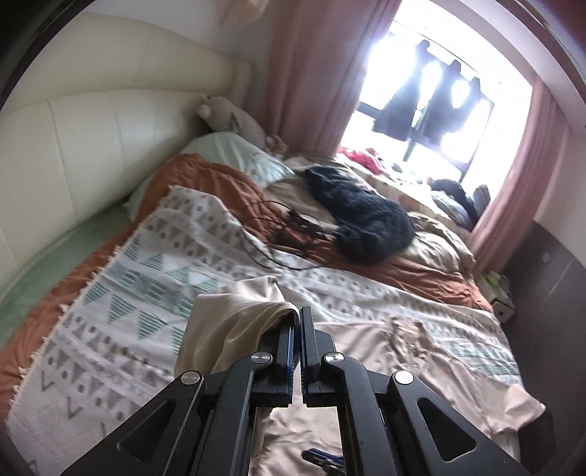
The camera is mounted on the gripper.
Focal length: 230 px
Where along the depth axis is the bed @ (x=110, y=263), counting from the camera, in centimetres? 40.2 cm
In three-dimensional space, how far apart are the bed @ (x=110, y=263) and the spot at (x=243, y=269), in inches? 13.8 in
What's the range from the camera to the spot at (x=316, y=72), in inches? 39.4 in
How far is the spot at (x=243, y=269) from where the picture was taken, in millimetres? 581 mm
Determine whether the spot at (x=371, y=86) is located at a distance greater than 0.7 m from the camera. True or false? true
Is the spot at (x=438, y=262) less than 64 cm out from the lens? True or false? false
